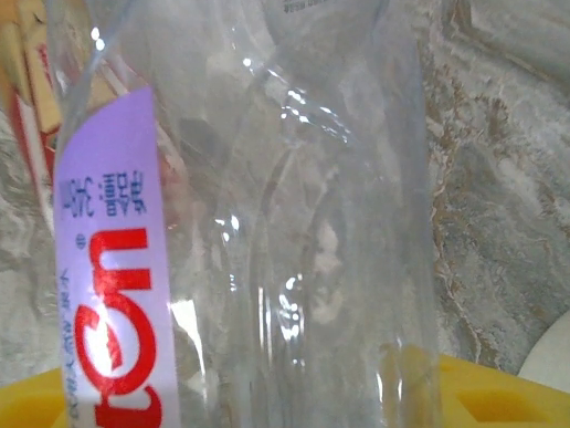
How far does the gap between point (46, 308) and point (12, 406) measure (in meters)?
0.18

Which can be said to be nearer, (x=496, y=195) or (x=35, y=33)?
(x=35, y=33)

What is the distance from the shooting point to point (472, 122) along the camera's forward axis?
27.7 centimetres

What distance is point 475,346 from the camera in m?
0.24

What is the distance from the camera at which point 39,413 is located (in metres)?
0.07

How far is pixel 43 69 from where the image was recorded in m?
0.19

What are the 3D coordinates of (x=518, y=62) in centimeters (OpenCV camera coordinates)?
(15.5, -10.0, 29.1)

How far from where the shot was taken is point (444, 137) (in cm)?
27.3

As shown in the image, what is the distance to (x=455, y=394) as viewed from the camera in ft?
0.23

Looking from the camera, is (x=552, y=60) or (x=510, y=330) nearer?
(x=510, y=330)

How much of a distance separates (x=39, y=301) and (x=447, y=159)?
250 millimetres

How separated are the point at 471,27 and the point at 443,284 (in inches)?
6.90

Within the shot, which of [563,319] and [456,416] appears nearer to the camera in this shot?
[456,416]

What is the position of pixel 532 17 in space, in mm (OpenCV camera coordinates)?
(170, -135, 300)

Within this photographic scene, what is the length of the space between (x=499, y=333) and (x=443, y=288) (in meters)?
0.04

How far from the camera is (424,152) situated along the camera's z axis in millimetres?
268

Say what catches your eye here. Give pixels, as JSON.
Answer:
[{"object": "clear plastic bottle", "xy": [268, 216]}]

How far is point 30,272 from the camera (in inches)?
9.00
